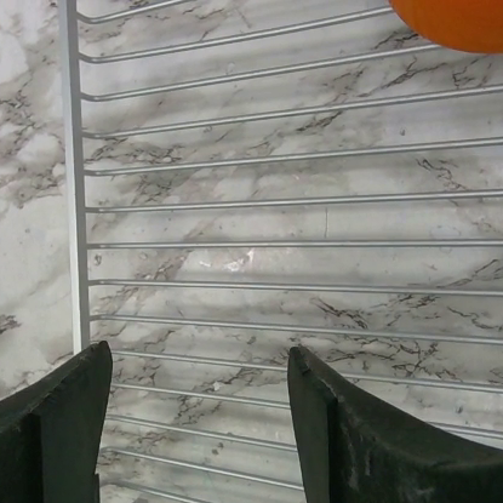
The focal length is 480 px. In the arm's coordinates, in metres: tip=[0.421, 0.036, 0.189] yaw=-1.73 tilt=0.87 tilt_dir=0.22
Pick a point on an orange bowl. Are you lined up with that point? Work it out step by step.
Orange bowl: pixel (461, 24)
Going straight down, the gripper lands at: (318, 304)
Gap right in the picture: about 0.078 m
Gap up in the picture: about 0.129 m
Picture right, in the arm's axes = (cos(yaw), sin(yaw)) = (cos(-1.73), sin(-1.73)) = (-0.159, -0.987)
Picture up, in the arm's axes = (-sin(yaw), cos(yaw)) = (0.987, -0.159)
Move = gap right * picture right + gap up * picture up = 0.078 * (-0.159, -0.987) + 0.129 * (0.987, -0.159) = (0.115, -0.097) m
Target = tip + move = (0.421, 0.036) + (0.115, -0.097) = (0.536, -0.061) m
Distance to move = sqrt(0.115^2 + (-0.097)^2) = 0.150 m
Lined up (within 0.02 m)? 0.150 >= 0.02, so no
